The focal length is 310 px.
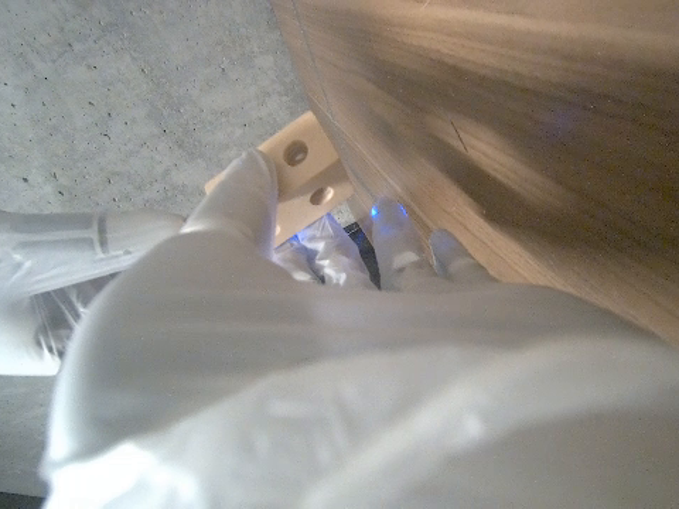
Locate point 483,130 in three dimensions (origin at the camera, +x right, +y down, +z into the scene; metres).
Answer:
(0.078, -0.062, 0.170)

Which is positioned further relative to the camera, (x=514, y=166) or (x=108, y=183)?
(x=108, y=183)

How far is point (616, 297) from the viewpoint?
0.13m

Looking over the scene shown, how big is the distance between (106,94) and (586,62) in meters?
0.77

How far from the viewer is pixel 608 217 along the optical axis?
4.67 inches

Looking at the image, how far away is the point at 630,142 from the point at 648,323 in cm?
7.0

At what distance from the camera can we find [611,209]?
116 millimetres

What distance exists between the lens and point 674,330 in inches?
4.43

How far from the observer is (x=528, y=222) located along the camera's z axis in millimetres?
167

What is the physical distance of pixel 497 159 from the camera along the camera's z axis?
0.17 m

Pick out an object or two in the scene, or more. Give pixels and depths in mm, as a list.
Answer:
- block (299, 167): 139 mm

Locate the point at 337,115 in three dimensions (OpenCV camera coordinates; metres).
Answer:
(-0.002, -0.197, 0.491)

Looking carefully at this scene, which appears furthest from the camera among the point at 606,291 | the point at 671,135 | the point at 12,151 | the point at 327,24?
the point at 12,151

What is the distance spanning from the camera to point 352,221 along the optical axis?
0.93 metres

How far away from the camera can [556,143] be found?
127mm

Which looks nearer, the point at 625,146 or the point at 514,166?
the point at 625,146

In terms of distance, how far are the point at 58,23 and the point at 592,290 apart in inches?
31.54

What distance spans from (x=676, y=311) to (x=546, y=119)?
81 millimetres
